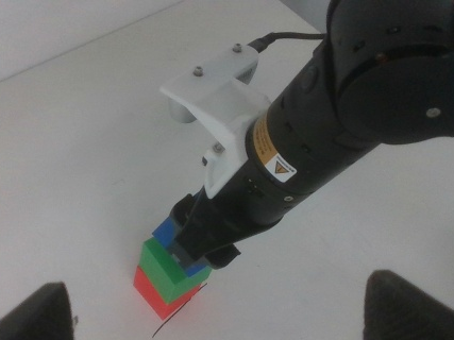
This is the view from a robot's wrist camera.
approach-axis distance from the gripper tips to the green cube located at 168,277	27.2cm.
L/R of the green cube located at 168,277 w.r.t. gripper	Left.
